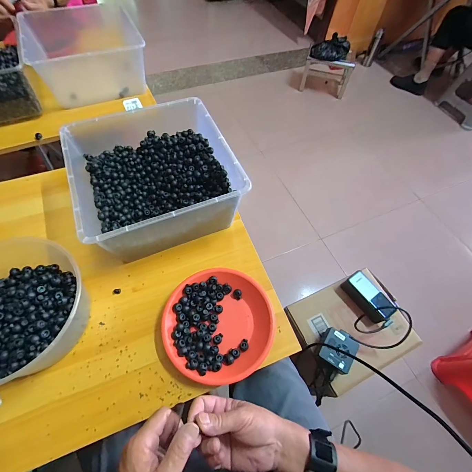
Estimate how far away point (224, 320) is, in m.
0.468
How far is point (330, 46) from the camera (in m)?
1.320
